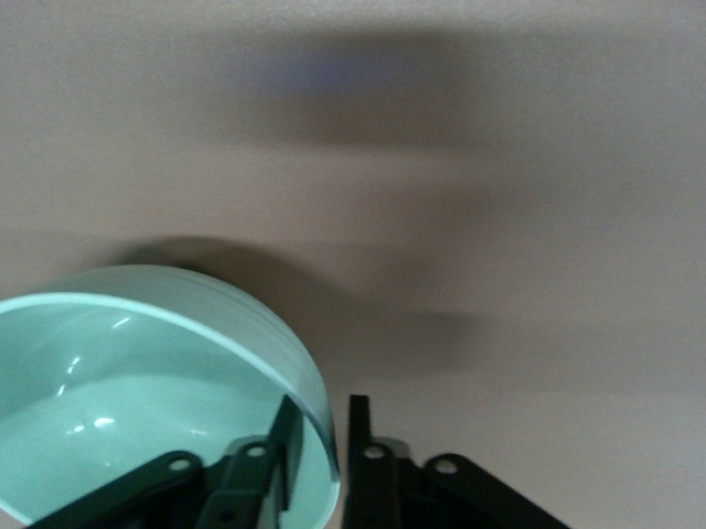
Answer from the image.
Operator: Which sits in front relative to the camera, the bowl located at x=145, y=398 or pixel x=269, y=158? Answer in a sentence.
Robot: Comparing the bowl located at x=145, y=398 and pixel x=269, y=158, the smaller distance from the camera belongs to pixel x=269, y=158.
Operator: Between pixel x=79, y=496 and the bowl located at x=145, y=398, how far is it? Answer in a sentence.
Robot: The vector from the bowl located at x=145, y=398 to pixel x=79, y=496 has a length of 4.3 cm.
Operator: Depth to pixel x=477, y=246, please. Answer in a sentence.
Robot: The z-distance from the camera to pixel x=477, y=246 is 15.8 cm.
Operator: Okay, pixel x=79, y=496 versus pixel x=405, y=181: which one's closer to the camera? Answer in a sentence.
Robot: Of pixel x=79, y=496 and pixel x=405, y=181, the lower depth value goes to pixel x=405, y=181.
